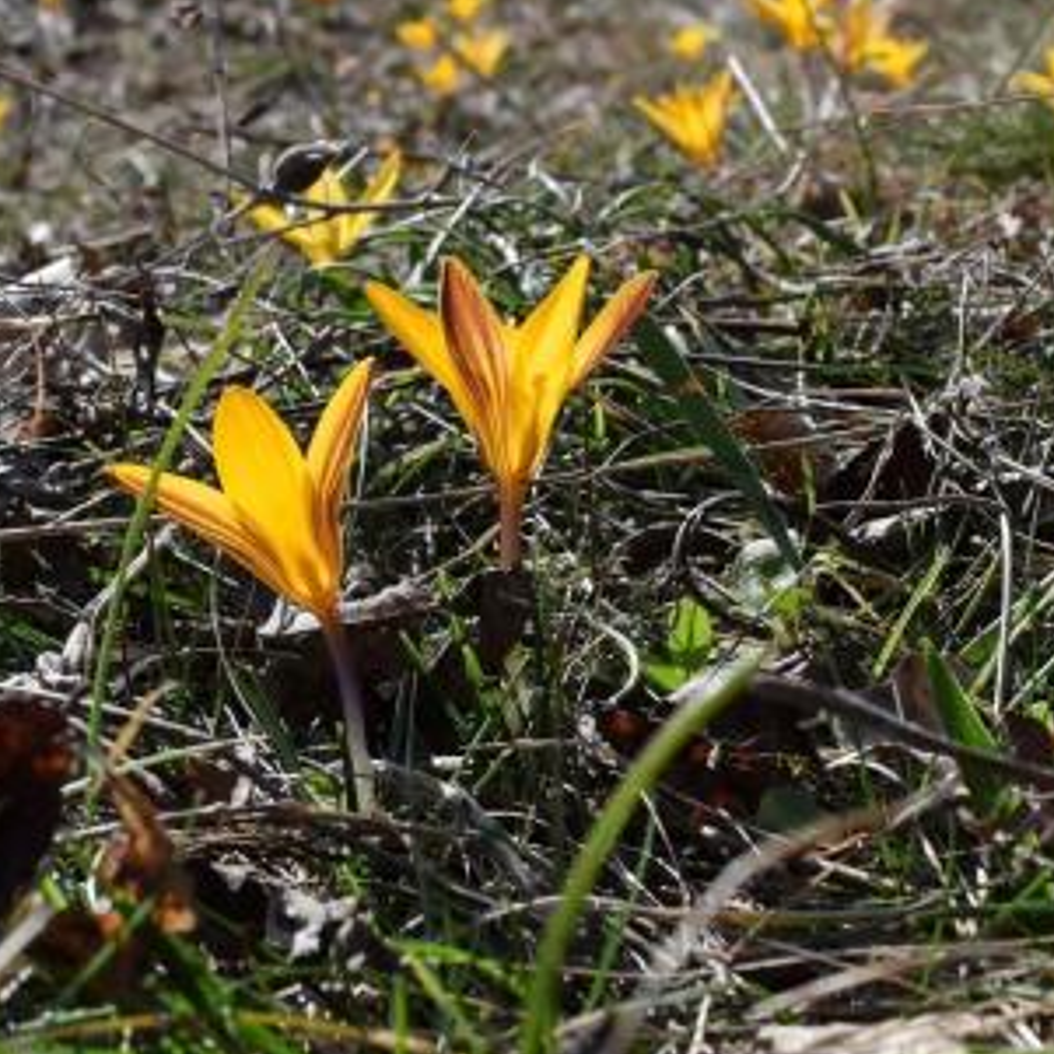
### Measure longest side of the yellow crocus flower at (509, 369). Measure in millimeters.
43

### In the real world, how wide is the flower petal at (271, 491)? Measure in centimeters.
1.1

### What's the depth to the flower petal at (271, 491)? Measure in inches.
12.5

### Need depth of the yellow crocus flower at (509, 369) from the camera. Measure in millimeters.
326

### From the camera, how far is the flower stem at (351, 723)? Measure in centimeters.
32.3

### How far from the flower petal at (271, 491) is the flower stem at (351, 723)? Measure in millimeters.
34

